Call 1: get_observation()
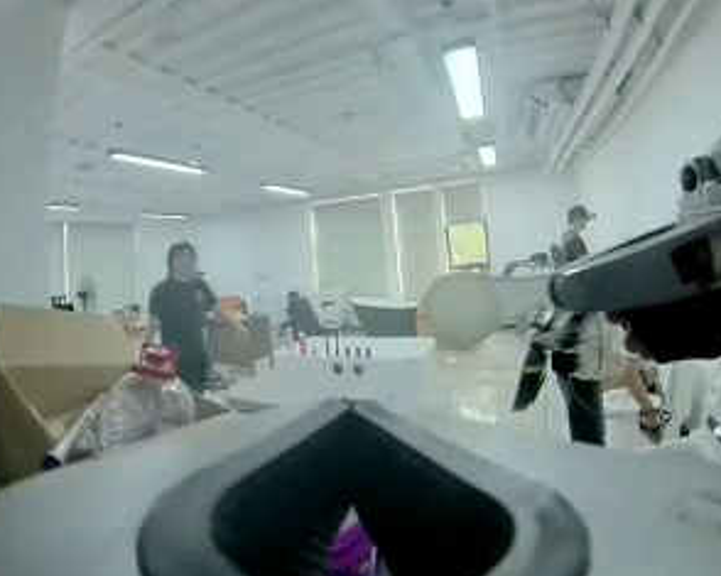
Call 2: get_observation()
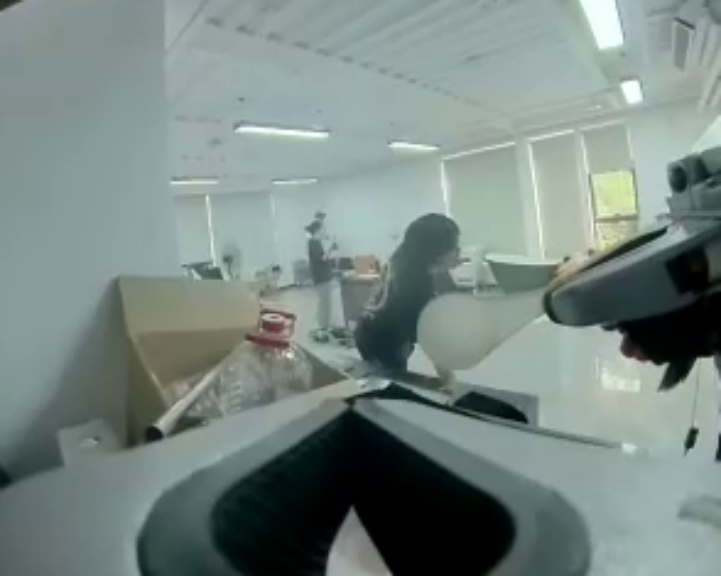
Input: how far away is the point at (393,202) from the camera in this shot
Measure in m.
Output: 4.73 m
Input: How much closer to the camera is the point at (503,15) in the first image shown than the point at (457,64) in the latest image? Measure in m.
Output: 1.11 m
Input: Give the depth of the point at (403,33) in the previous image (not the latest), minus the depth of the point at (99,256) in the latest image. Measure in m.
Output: 0.54 m
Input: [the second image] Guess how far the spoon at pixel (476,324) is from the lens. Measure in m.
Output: 0.22 m
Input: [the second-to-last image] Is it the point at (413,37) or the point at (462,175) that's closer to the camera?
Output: the point at (413,37)
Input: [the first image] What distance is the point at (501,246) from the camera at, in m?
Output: 4.61 m
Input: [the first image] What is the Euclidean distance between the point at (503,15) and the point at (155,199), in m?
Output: 4.67 m
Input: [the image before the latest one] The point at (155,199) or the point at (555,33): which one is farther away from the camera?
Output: the point at (155,199)
